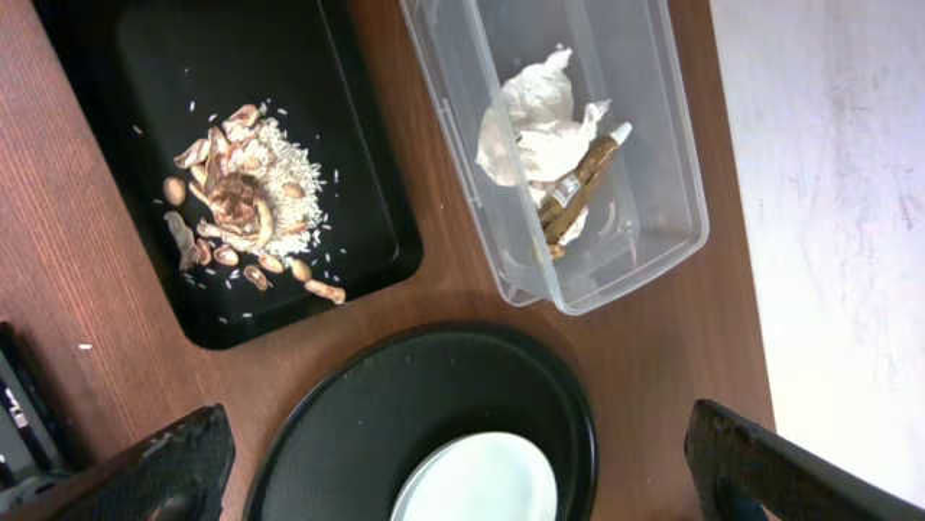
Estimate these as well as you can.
Q: Could you work out how far sideways the hand must move to line up with the round tray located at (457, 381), in cm?
A: 0.7 cm to the left
Q: Question for the scene: gripper goes 70 cm ahead in its facing direction — is the round tray still beyond it?
A: No
